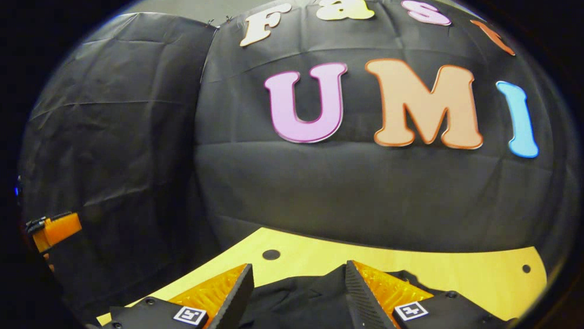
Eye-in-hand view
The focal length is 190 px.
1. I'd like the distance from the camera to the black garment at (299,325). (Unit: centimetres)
About 22.3 centimetres from the camera.
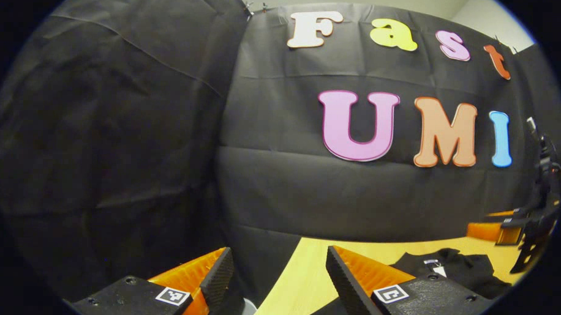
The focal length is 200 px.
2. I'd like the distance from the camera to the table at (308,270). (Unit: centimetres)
About 43.2 centimetres from the camera.
